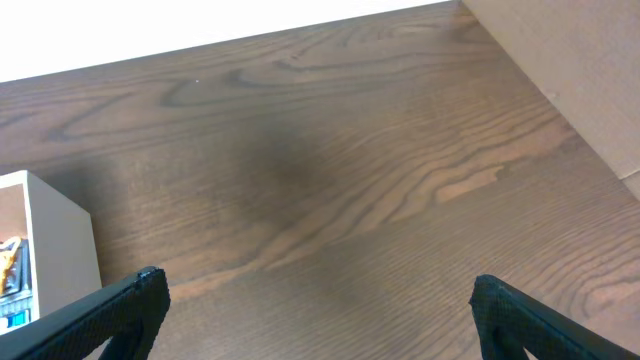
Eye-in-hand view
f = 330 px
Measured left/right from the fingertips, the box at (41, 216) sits 22.2 cm left.
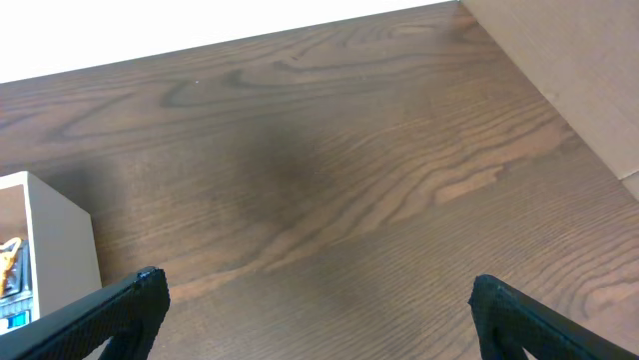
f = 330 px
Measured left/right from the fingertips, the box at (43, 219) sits 22.1 cm left.
